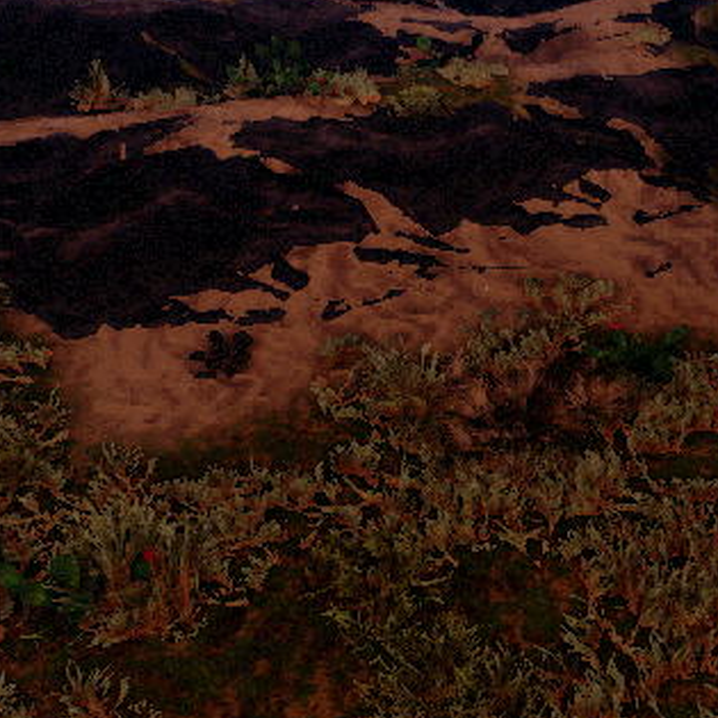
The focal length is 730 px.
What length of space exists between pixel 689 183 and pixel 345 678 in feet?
19.8

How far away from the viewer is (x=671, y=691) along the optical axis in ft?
7.89

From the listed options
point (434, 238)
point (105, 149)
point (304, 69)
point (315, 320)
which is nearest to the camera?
point (315, 320)

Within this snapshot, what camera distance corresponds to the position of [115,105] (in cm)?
808

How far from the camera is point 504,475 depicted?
3.69m

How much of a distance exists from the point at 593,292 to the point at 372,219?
2.00 meters

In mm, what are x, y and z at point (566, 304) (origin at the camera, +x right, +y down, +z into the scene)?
(1580, -408, 5310)

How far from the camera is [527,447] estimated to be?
3.71 m

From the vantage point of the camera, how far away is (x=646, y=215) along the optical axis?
6.41 meters

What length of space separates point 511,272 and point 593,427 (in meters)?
2.01

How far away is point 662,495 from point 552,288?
2370 millimetres

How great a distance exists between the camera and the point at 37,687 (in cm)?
302

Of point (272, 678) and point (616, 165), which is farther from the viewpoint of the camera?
point (616, 165)

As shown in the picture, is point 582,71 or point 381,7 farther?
point 381,7

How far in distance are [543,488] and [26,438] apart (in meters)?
2.97

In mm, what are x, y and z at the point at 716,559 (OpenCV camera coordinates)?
(1512, 844, 2878)

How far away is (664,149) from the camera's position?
712 centimetres

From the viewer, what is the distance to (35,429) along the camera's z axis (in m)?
4.72

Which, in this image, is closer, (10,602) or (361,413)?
(10,602)

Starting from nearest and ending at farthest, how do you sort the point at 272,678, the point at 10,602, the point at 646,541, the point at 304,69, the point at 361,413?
the point at 272,678
the point at 646,541
the point at 10,602
the point at 361,413
the point at 304,69

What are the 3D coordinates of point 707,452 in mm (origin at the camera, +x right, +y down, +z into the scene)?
(1886, 503, 3695)

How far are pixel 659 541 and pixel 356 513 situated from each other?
1.44m

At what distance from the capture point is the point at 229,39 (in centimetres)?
920
